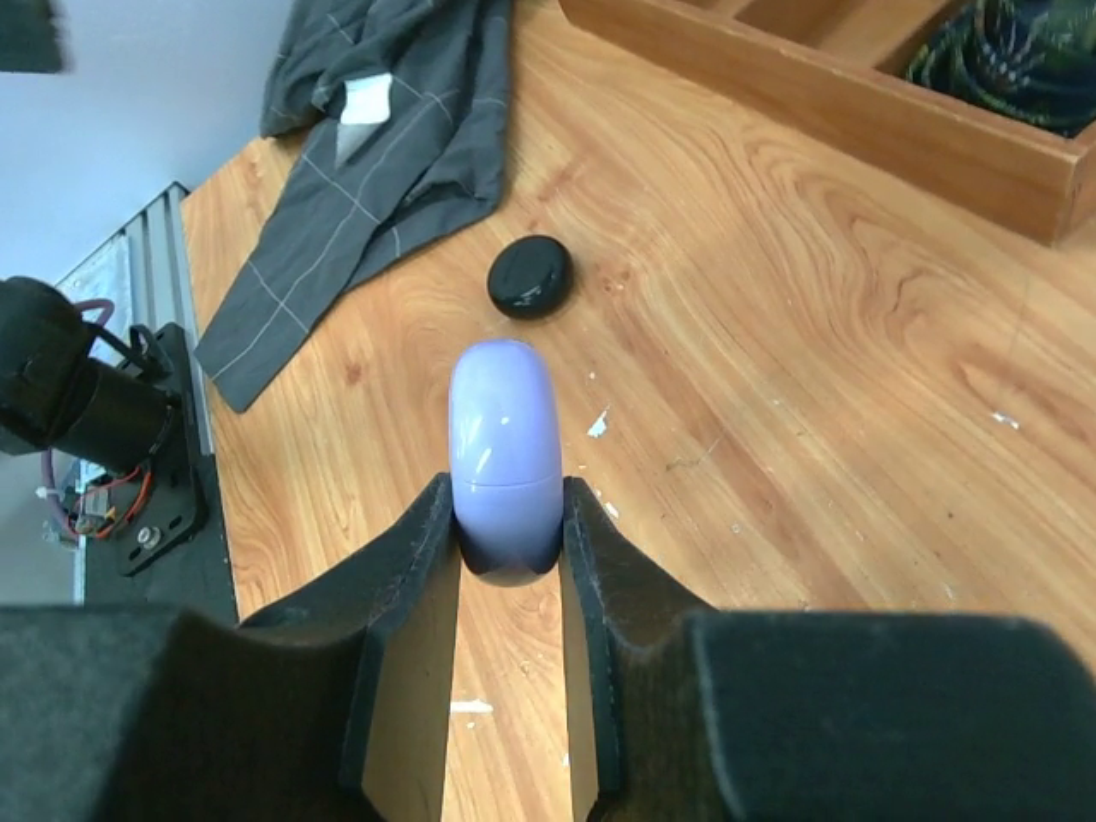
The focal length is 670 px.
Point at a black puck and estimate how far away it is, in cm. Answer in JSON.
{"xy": [531, 278], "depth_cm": 34.8}
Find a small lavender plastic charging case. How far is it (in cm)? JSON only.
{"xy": [504, 423], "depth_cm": 11.5}
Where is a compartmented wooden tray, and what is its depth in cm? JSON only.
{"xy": [819, 64], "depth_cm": 28.4}
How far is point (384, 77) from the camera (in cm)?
47.6
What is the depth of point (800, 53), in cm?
29.1
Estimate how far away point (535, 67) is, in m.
0.461
